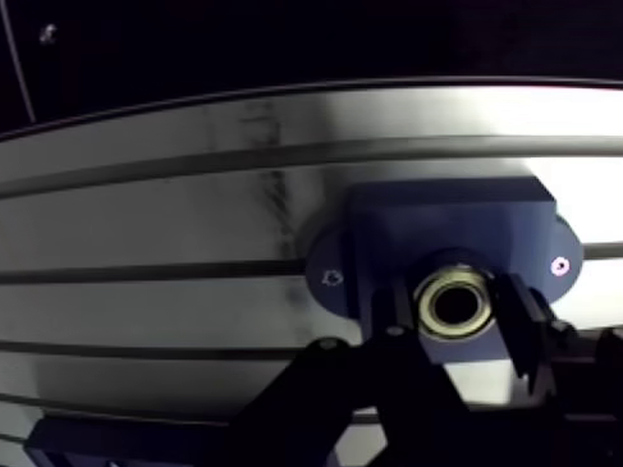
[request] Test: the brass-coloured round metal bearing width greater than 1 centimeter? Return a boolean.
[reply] True
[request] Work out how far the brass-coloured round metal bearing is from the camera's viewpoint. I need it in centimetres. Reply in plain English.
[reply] It's about 17.8 centimeters away.
